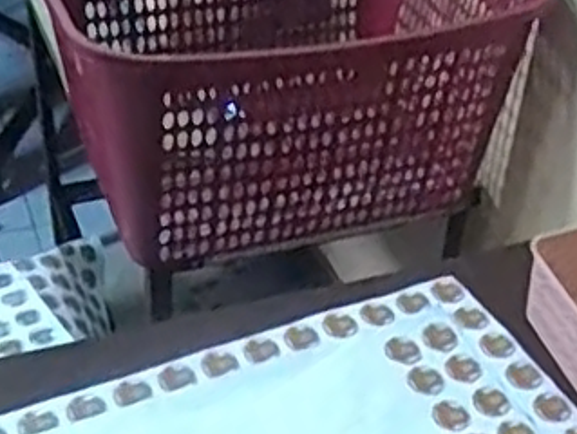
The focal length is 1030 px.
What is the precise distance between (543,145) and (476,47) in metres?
0.20

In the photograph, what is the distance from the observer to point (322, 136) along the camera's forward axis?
3.732 feet

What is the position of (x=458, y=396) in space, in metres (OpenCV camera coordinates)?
(0.143, 0.151, 0.865)

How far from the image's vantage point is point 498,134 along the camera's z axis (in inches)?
52.03

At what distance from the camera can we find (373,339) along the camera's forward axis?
914 millimetres

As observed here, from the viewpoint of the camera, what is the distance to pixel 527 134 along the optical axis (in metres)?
1.31

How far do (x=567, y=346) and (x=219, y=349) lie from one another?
11.68 inches

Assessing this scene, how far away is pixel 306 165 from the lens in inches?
45.55

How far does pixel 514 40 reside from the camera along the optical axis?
3.749 feet

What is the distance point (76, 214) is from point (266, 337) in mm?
1343

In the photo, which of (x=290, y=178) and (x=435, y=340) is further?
(x=290, y=178)

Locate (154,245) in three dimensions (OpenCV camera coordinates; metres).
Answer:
(-0.153, 0.032, 1.180)

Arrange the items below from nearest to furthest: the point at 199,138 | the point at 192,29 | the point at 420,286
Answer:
1. the point at 420,286
2. the point at 199,138
3. the point at 192,29

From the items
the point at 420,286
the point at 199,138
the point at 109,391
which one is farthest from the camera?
the point at 199,138

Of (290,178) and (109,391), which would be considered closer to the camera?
(109,391)

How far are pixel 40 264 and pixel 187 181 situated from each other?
352mm

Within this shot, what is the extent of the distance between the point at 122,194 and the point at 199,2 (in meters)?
0.39

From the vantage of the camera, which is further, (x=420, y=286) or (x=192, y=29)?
(x=192, y=29)

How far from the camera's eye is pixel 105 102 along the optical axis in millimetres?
1037

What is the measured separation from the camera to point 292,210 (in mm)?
1206

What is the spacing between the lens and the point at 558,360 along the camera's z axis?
88.4 centimetres

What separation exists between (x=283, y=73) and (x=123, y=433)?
0.42 metres

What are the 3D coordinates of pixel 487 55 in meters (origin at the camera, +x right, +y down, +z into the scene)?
(0.223, -0.182, 1.143)
